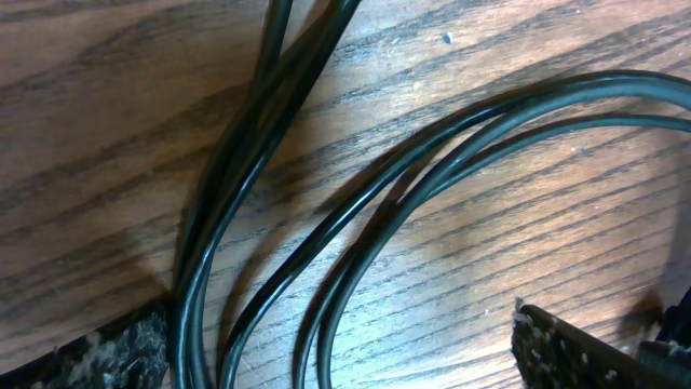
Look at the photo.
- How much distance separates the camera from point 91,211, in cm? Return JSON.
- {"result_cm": 8.2}
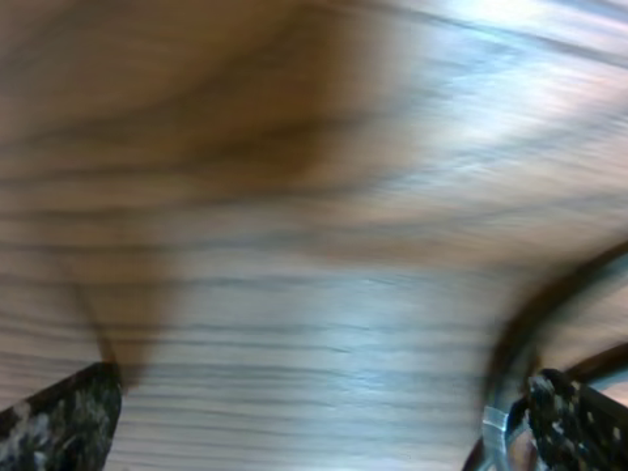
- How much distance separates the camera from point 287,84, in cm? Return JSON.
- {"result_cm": 7.0}
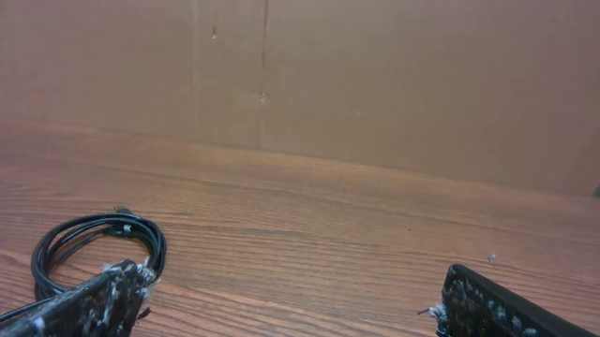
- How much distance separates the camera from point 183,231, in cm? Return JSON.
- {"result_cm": 38.9}
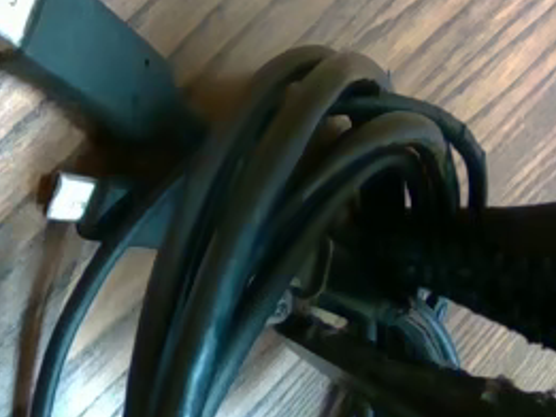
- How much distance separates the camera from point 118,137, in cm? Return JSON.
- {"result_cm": 10.8}
